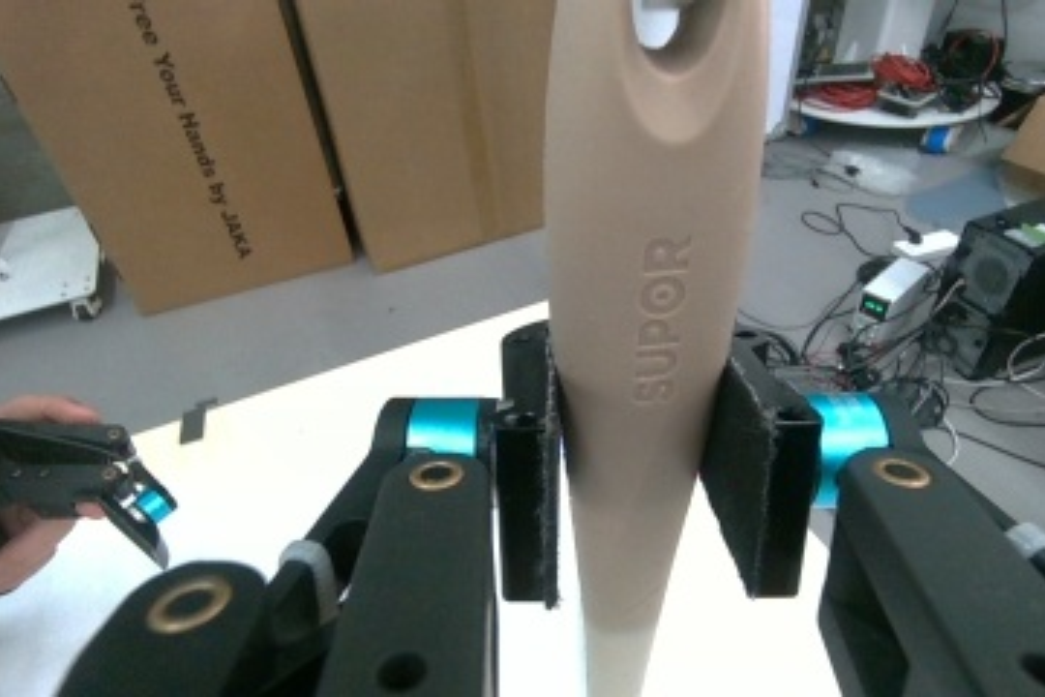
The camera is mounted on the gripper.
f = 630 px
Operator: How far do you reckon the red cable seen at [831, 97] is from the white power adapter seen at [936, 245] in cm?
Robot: 100.0 centimeters
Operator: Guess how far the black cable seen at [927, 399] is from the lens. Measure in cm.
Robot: 142.9 centimeters
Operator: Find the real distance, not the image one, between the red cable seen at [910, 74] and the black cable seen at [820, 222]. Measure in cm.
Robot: 84.3 centimeters
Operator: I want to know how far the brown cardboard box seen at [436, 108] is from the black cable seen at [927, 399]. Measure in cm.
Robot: 146.6 centimeters
